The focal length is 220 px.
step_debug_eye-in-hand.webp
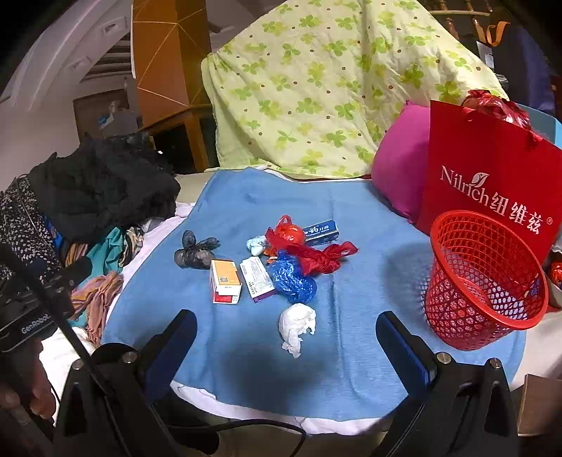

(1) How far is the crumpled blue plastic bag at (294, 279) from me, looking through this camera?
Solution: 0.345m
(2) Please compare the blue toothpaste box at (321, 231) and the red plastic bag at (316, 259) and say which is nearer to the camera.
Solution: The red plastic bag
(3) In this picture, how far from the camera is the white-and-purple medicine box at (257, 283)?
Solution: 0.390m
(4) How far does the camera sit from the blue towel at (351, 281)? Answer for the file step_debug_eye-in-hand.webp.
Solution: 0.379m
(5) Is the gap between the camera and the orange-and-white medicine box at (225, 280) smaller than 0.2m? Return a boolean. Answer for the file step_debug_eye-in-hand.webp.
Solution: False
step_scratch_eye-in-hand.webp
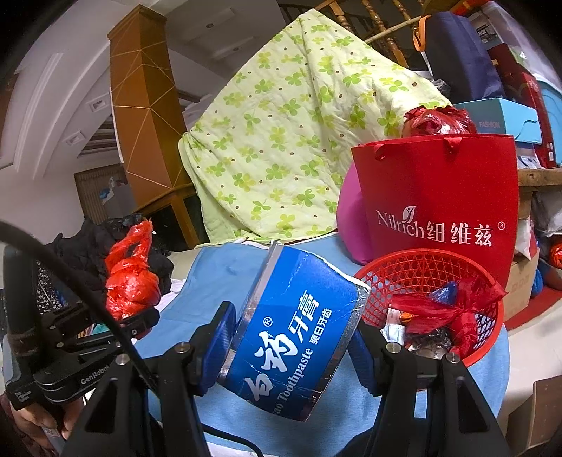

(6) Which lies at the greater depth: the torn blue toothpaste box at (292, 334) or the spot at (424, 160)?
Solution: The spot at (424, 160)
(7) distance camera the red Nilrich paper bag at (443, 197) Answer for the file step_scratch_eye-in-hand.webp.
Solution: 0.256m
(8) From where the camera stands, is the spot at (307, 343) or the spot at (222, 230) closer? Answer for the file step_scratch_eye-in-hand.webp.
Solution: The spot at (307, 343)
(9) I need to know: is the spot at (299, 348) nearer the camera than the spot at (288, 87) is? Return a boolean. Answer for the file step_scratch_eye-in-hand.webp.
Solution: True
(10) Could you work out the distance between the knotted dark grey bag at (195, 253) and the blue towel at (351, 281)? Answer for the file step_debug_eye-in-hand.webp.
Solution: 0.340m
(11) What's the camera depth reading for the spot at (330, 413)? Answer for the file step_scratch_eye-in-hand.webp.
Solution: 0.247m
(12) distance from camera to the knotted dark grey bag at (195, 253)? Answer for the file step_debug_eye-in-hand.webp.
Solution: 0.461m
